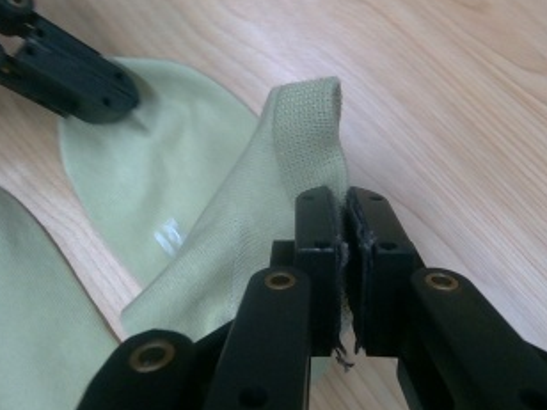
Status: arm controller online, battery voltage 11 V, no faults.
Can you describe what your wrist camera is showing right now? Black gripper fingers in the foreground are pinching a piece of pale green fabric. More of the same pale green fabric lies to the left, with a small whitish mark on one part. Another black mechanical part reaches in from the top left corner.
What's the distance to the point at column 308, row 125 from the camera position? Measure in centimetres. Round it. 11 cm, roughly.
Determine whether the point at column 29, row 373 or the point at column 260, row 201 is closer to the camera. It looks like the point at column 260, row 201 is nearer.
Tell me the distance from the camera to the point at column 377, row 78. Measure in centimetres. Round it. It's roughly 17 cm from the lens.
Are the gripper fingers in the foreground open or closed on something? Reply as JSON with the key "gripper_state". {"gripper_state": "closed"}
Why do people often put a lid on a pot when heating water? A lid keeps heat and steam in, so the water boils sooner.
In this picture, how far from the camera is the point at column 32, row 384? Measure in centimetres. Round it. Depth: 14 cm.
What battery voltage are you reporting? 11 V
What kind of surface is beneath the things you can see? It is a light surface with a wood-grain look.
